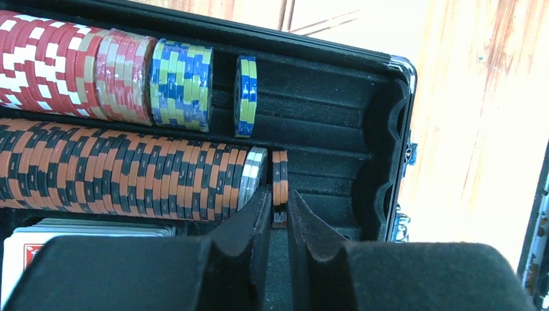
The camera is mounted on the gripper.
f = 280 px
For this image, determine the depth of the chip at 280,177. It's about 13.3 centimetres away.
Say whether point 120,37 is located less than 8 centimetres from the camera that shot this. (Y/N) N
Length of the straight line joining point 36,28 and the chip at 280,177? Best guess: 11.4 centimetres.
